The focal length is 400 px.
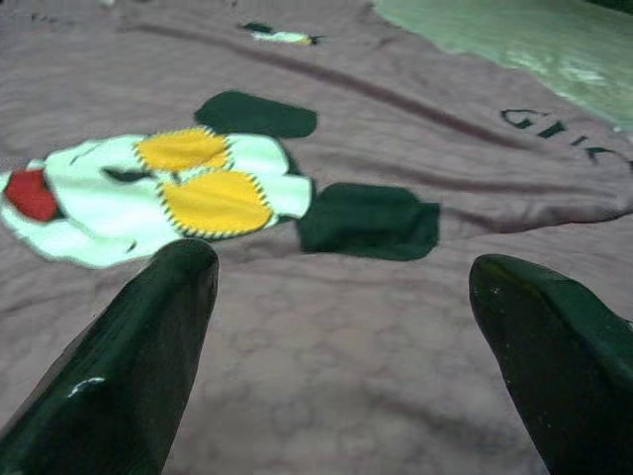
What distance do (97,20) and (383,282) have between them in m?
0.59

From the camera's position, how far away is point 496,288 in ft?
0.29

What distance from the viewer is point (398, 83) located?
1.548 feet

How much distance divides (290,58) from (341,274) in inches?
14.53

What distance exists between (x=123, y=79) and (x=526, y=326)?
0.44 m

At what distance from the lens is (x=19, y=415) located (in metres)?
0.05

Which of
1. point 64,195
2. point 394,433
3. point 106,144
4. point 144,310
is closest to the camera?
point 144,310

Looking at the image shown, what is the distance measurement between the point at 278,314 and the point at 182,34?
491 millimetres

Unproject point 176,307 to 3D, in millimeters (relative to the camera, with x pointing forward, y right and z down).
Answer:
(74, -26, 13)

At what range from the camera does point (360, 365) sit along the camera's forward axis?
16.0 cm

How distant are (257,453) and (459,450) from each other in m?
0.08

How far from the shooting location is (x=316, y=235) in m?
0.23

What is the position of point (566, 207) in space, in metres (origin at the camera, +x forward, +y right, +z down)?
(0.289, 0.178, -0.022)

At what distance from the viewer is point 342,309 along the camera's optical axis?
0.594 feet

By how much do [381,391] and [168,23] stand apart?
1.949ft

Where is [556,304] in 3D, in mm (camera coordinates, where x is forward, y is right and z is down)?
(69, 41, 12)

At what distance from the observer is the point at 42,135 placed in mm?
311

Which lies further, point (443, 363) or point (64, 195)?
point (64, 195)

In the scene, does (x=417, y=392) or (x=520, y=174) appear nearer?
(x=417, y=392)

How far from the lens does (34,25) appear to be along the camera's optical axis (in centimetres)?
51.5

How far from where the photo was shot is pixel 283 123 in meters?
0.36

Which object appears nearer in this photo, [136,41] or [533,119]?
[533,119]

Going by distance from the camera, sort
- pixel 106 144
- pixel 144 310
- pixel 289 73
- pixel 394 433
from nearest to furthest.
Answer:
pixel 144 310 < pixel 394 433 < pixel 106 144 < pixel 289 73
